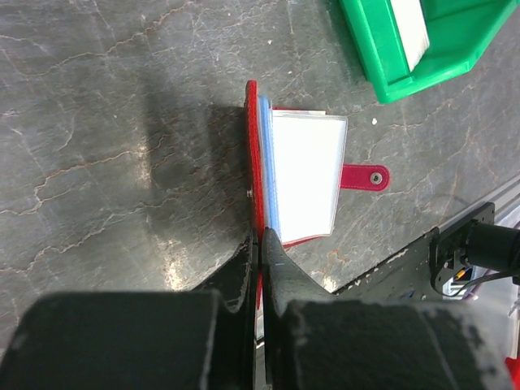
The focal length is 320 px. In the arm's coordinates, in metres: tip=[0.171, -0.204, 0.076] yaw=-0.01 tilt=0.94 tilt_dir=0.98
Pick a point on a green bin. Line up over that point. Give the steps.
Green bin: pixel (461, 26)
Spot straight below the gripper: (196, 216)
Offset right in the picture ≈ 0.227 m
Offset up in the picture ≈ 0.150 m
Picture right, in the arm's axes = (cos(yaw), sin(yaw)) = (cos(-0.01), sin(-0.01)) = (1.000, -0.010)
Picture up, in the arm's axes = (-sin(yaw), cos(yaw)) = (0.010, 1.000)
Move = offset right × picture right + offset up × picture up = 0.227 × (1.000, -0.010) + 0.150 × (0.010, 1.000) = (0.229, 0.148) m
Target = tip + move = (0.171, -0.204) + (0.229, 0.148) = (0.400, -0.056) m
Length of the move = √(0.229² + 0.148²) = 0.273 m
Lined up before moving (within 0.02 m)? 0.273 ≥ 0.02, so no
